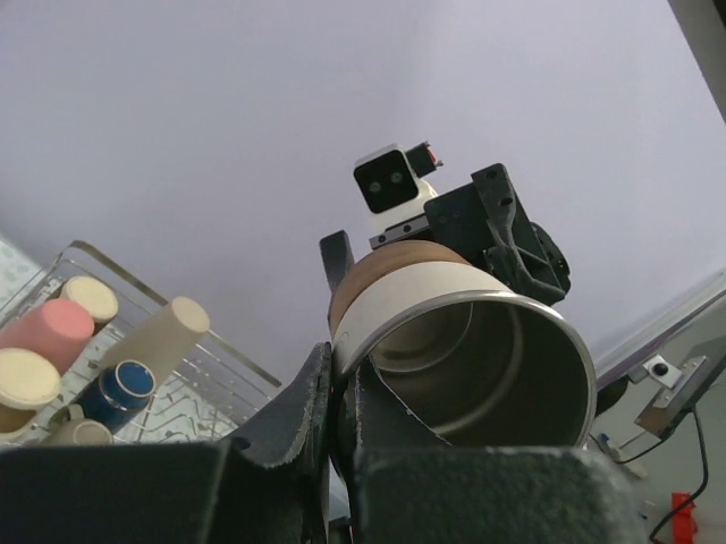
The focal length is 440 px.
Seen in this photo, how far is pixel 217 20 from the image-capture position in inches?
23.66

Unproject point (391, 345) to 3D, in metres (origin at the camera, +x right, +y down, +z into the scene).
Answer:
(0.009, 0.029, 0.185)

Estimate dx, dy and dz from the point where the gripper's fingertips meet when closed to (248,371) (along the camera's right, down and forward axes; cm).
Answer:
(-20.2, 14.1, 61.6)

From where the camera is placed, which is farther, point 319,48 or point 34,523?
point 319,48

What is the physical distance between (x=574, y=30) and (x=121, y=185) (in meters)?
0.69

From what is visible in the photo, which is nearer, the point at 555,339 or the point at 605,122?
the point at 555,339

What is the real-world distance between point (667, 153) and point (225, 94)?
67.1 cm

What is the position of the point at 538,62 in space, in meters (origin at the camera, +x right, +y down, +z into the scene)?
(0.235, -0.298, 0.615)

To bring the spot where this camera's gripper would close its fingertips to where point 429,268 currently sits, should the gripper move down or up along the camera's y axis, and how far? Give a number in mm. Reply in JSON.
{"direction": "up", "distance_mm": 27}

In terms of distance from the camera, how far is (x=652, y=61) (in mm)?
622

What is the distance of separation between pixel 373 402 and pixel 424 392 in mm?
86

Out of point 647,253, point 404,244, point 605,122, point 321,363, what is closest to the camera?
point 321,363

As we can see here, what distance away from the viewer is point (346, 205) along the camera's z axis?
2.277 ft

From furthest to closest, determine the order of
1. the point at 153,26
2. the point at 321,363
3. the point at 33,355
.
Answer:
the point at 153,26 → the point at 33,355 → the point at 321,363

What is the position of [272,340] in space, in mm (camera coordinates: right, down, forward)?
(-171, 114, 774)

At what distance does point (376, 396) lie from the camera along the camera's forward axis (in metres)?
0.10

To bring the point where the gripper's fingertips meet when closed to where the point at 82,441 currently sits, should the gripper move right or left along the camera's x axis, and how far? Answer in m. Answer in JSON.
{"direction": "left", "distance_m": 0.275}

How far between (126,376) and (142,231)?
28.3cm

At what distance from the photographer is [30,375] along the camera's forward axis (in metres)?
0.40

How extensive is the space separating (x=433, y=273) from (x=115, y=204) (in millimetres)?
690

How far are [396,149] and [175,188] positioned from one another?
47.0cm

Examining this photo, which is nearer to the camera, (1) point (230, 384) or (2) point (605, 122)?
(2) point (605, 122)

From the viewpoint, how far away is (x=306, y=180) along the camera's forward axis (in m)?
0.68

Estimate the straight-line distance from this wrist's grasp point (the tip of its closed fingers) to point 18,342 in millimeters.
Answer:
432

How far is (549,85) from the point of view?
626 mm

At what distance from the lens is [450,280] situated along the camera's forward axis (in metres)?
0.12

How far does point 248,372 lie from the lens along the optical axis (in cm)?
76.5
